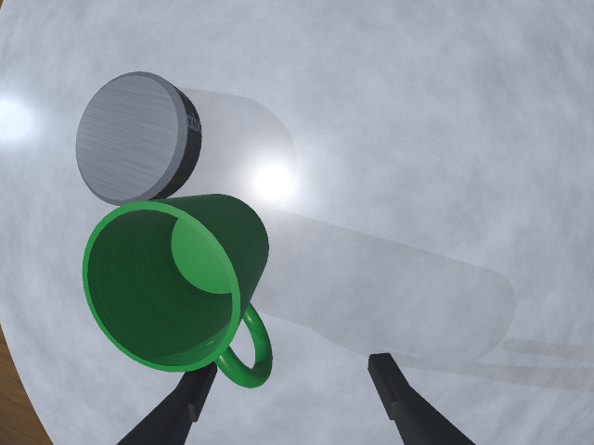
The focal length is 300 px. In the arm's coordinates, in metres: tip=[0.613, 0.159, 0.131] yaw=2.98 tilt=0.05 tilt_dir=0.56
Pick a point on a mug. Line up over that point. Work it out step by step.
Mug: pixel (180, 283)
Spot straight below the gripper: (295, 311)
Error right in the image: about -0.076 m
Error up in the image: about 0.022 m
Image right, in the arm's axes = (cos(yaw), sin(yaw)) = (cos(2.98), sin(2.98)) = (-0.987, 0.161)
Image up, in the arm's axes = (-sin(yaw), cos(yaw)) = (-0.161, -0.987)
Move = error right * image right + error up * image up = -0.076 * (-0.987, 0.161) + 0.022 * (-0.161, -0.987) = (0.071, -0.034) m
Target = tip + move = (0.613, 0.159) + (0.071, -0.034) = (0.684, 0.125) m
Distance to move = sqrt(0.071^2 + (-0.034)^2) = 0.079 m
Already lined up (within 0.02 m)? 0.079 >= 0.02, so no
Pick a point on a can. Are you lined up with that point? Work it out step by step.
Can: pixel (137, 139)
Spot straight below the gripper: (295, 311)
Error right in the image: about -0.091 m
Error up in the image: about 0.114 m
Image right, in the arm's axes = (cos(yaw), sin(yaw)) = (cos(2.98), sin(2.98)) = (-0.987, 0.161)
Image up, in the arm's axes = (-sin(yaw), cos(yaw)) = (-0.161, -0.987)
Move = error right * image right + error up * image up = -0.091 * (-0.987, 0.161) + 0.114 * (-0.161, -0.987) = (0.071, -0.127) m
Target = tip + move = (0.613, 0.159) + (0.071, -0.127) = (0.684, 0.032) m
Distance to move = sqrt(0.071^2 + (-0.127)^2) = 0.145 m
Lined up (within 0.02 m)? 0.145 >= 0.02, so no
